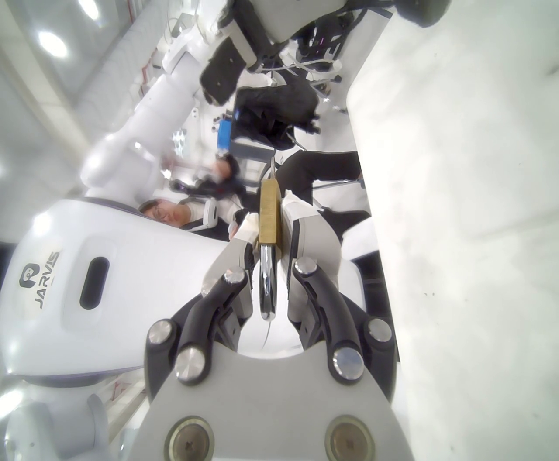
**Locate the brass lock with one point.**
(269, 206)

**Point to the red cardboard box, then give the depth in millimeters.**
This photo doesn't show any red cardboard box.

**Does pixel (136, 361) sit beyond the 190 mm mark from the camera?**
Yes

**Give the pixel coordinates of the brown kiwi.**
This image doesn't seem to have a brown kiwi in it.

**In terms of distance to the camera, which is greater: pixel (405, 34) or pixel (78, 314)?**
Pixel (405, 34) is the more distant one.

